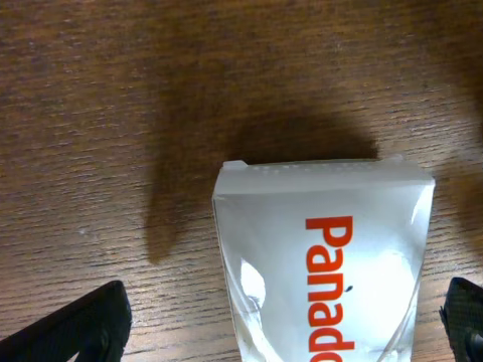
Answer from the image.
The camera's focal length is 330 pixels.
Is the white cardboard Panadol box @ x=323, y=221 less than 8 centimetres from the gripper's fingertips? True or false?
true
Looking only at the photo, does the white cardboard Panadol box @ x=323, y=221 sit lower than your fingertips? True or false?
false
